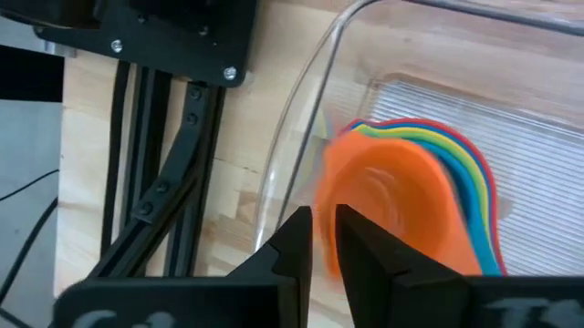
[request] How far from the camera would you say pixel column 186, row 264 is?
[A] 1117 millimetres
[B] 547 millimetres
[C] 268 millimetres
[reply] C
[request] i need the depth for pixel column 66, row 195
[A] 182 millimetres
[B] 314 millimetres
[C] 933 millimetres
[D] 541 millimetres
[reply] B
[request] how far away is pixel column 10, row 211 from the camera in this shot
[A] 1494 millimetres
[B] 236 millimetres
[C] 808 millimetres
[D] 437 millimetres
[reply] A
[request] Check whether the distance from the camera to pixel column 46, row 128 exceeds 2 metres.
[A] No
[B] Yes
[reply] A
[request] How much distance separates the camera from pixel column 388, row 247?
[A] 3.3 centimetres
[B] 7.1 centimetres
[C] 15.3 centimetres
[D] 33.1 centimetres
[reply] B
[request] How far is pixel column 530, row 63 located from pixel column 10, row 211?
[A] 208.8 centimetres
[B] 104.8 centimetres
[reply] A
